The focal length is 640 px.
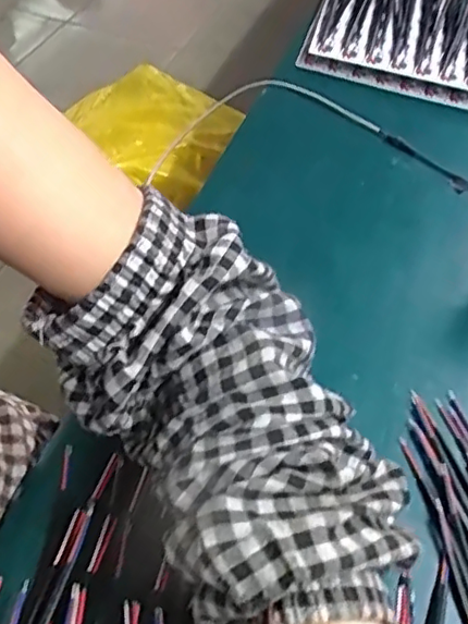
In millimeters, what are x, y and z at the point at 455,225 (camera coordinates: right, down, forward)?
(186, -72, 542)

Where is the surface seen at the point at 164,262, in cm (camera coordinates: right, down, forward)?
(-2.9, -2.1, 27.0)

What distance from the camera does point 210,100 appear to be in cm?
105.1

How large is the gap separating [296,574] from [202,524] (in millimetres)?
38

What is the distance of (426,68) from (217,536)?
55.3 centimetres

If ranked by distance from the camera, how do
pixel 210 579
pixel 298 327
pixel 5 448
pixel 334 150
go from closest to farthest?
pixel 210 579, pixel 298 327, pixel 5 448, pixel 334 150

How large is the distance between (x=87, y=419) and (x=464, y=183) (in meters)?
0.411

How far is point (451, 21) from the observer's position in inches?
28.02

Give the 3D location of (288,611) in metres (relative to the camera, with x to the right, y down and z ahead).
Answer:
(0.018, 0.101, 0.222)

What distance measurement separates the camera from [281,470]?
0.795ft

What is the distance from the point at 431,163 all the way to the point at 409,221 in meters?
0.075

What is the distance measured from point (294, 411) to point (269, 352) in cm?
2.5

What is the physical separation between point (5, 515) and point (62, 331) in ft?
0.563

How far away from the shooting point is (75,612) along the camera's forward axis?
0.298 metres

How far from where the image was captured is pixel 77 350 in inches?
10.65

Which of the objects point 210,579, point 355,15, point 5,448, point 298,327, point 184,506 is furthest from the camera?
point 355,15

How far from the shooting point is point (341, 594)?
22.7 centimetres

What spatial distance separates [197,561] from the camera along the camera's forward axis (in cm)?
22.9

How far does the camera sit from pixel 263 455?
0.249 metres

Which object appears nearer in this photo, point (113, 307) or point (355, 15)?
point (113, 307)

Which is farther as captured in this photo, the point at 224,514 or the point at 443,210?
the point at 443,210

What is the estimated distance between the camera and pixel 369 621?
228mm
